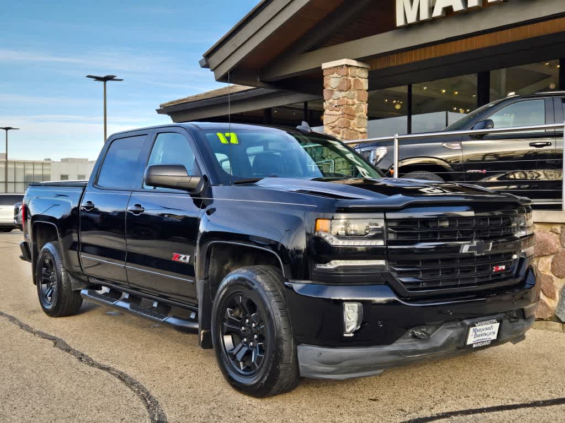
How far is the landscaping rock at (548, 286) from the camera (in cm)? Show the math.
Edges: (547, 274), (548, 297)
True span: about 24.2 cm
Span in the image = sqrt((548 - 547)^2 + (297 - 274)^2) = 23 px
Focal length: about 610 px
Depth = focal length * true span / span in the image = 610 * 24.2 / 23 = 641.8 cm
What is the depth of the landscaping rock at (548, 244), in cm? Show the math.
Edges: (539, 230), (539, 257)
True span: about 27.6 cm
Span in the image = 257 - 230 = 27 px
Depth = focal length * true span / span in the image = 610 * 27.6 / 27 = 623.6 cm
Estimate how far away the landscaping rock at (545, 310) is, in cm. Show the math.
Edges: (544, 299), (544, 319)
True span: about 21.0 cm
Span in the image = 319 - 299 = 20 px
Depth = focal length * true span / span in the image = 610 * 21.0 / 20 = 640.5 cm
